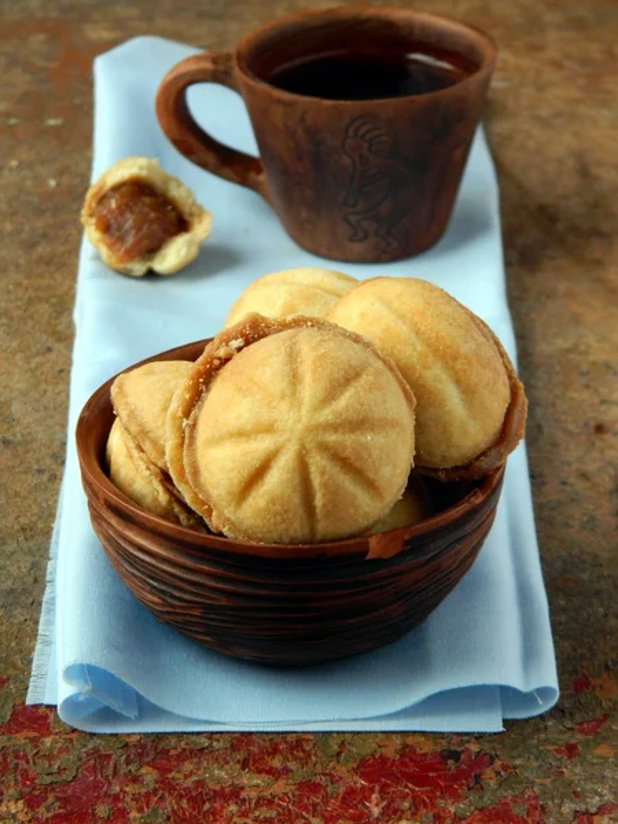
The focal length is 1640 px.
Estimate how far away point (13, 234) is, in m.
0.59
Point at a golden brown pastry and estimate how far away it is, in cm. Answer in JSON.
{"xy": [290, 433], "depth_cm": 35.4}
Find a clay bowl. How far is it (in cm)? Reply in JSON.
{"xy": [282, 576], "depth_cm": 35.6}
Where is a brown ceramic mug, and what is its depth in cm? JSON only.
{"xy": [346, 140], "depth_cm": 52.3}
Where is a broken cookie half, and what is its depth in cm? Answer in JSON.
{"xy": [143, 219], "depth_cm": 54.0}
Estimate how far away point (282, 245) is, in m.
0.57
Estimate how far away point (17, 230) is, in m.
0.59
